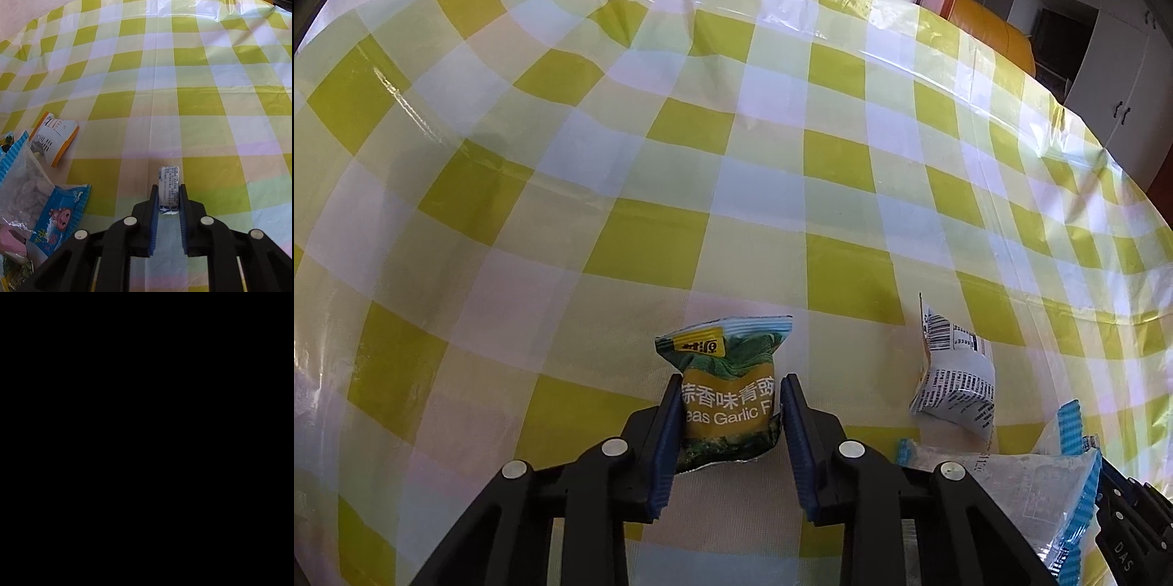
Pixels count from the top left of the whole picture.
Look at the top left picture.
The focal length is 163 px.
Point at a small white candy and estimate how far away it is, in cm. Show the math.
Location: (169, 188)
Endpoints: (168, 214), (169, 166)
Size in pixels = √((169 − 168)² + (214 − 166)²) = 48 px
Real size ≈ 3.5 cm
Depth = focal length × real size / size in pixels = 163 × 3.5 / 48 = 11.9 cm
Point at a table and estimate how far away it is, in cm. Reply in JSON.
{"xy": [223, 83], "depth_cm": 20.9}
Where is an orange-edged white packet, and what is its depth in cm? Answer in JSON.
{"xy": [52, 138], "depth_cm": 14.0}
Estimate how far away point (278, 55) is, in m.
0.21
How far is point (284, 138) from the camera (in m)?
0.16
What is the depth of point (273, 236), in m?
0.10
